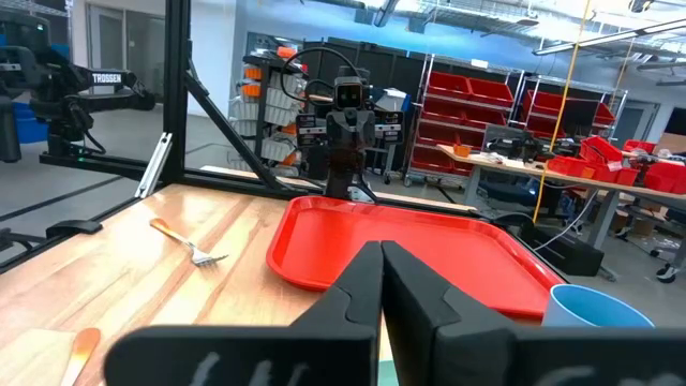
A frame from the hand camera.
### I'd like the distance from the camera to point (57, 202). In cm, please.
Depth: 245.4cm.

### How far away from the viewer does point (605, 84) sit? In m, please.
Depth: 4.737m.

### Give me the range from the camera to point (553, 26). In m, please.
Depth: 4.420m.

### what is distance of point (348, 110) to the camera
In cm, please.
Point (348, 110) sits about 58.5cm away.

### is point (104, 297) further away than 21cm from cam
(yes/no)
yes

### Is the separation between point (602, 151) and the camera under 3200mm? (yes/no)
yes

